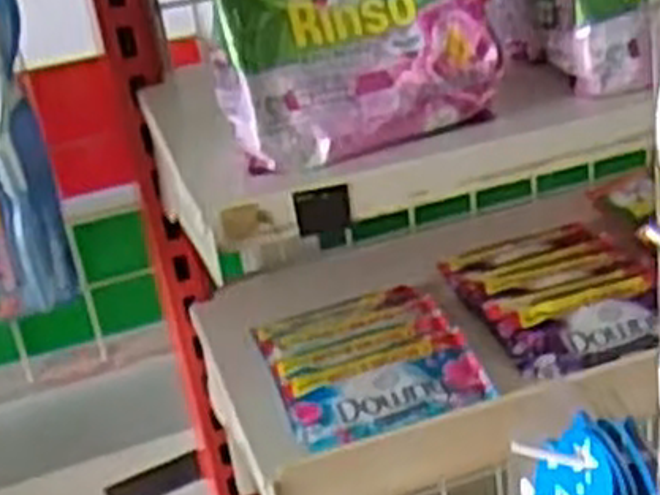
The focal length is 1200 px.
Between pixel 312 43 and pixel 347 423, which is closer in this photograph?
pixel 312 43

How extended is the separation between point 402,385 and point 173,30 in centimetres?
27.3

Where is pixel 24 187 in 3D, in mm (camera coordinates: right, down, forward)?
(-178, -34, 722)

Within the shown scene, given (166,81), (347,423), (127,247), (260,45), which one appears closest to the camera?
(260,45)

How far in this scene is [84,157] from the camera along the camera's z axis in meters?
0.890

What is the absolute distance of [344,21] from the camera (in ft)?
2.032

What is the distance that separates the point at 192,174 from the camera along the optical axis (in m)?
0.795

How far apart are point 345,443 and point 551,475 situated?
28.9cm

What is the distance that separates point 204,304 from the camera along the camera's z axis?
2.796ft

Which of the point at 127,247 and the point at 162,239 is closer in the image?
the point at 162,239

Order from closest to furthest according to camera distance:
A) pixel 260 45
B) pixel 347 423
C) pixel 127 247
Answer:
pixel 260 45 < pixel 347 423 < pixel 127 247

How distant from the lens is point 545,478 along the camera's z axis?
0.397 metres

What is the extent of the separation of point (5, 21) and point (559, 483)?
42.8 cm

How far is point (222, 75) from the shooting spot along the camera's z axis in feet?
2.030

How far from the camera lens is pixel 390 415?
2.245 ft

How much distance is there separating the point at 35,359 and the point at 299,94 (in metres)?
0.426

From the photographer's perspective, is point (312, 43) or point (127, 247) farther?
point (127, 247)

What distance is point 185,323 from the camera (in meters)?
0.858

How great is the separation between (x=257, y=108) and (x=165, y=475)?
609mm

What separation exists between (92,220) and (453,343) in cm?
31.6

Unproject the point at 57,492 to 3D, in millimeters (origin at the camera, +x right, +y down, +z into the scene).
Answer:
(-323, 293, 1443)

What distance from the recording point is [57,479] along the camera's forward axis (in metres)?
1.440

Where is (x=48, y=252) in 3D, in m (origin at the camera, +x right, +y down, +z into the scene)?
(-0.171, 0.004, 0.750)
